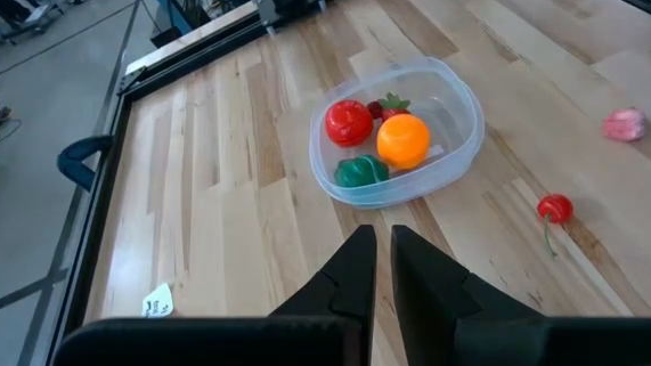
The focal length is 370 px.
Calling sorted(objects, key=lambda o: o.y) on pixel coordinates with y pointing down, which is first, the small strawberry at (389, 106) or the green pepper at (360, 171)? the small strawberry
If a printer prints this photo starting from its bottom edge, which of the small strawberry at (389, 106) or the green pepper at (360, 171) gets printed first? the green pepper
